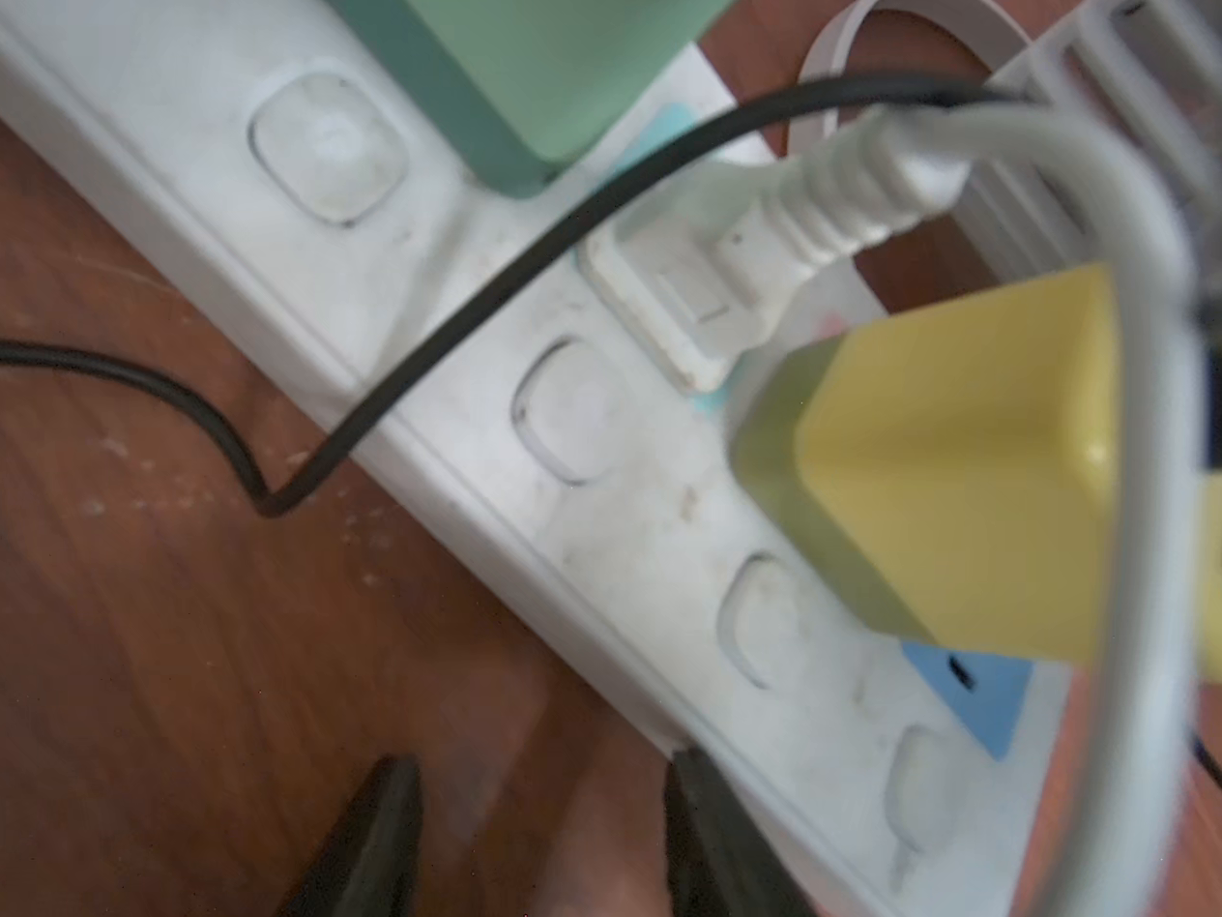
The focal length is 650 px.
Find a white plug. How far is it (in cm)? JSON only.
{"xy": [701, 261], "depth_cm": 8.2}
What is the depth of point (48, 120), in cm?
7.4
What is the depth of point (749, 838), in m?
0.072
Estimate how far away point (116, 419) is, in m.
0.082
